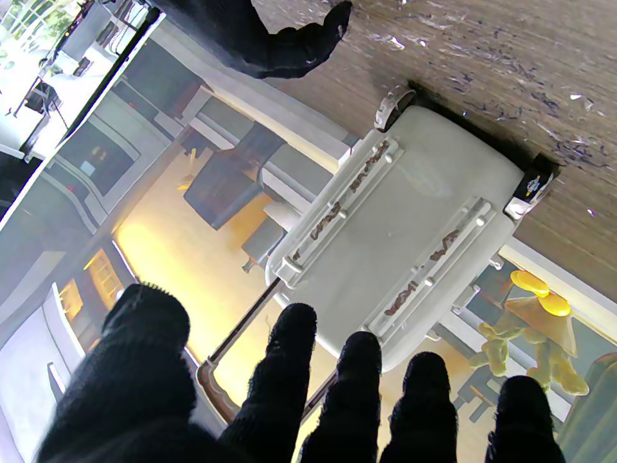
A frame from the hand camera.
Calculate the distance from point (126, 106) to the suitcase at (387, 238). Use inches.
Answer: Roughly 38.6 inches.
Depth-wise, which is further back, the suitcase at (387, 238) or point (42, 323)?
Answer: I think point (42, 323).
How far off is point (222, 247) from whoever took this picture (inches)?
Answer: Around 29.6 inches.
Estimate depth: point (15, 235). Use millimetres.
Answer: About 1074 millimetres.
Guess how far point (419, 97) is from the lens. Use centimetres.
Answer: I'd say 39.0 centimetres.
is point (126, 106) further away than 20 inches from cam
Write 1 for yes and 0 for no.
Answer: 1
